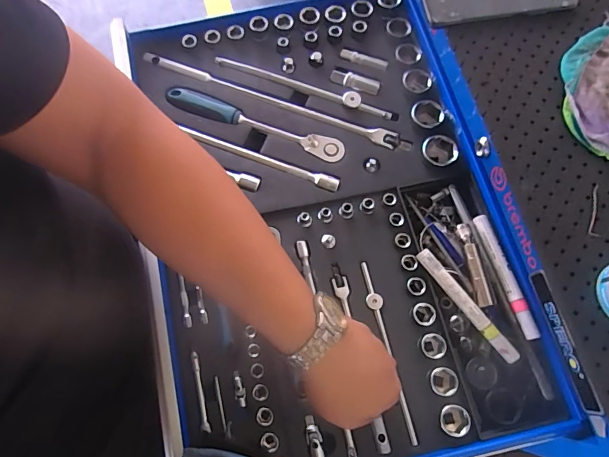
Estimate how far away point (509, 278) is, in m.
0.425
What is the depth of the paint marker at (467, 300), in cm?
42.3
